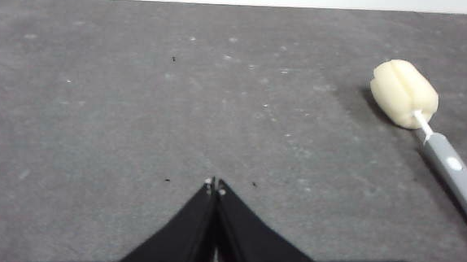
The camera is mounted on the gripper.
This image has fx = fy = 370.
left/right distance from the fingertips to the brush seen at (429, 133)
(Unit: centimetres) A rough figure will do. 20 cm right
In the direction the gripper is pointing, how far off is the brush seen at (429, 133), in centimetres? A rough figure will do. roughly 22 cm
